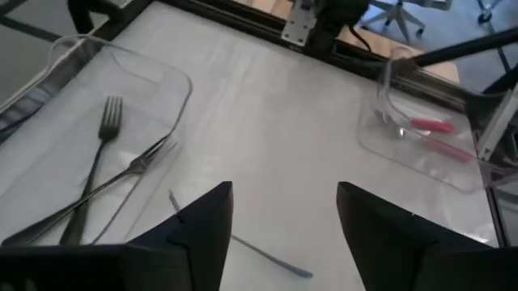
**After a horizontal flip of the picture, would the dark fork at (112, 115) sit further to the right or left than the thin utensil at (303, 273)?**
right

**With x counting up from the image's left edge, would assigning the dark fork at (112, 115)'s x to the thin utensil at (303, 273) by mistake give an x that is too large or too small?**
too small

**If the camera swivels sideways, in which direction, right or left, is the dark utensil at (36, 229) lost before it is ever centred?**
right

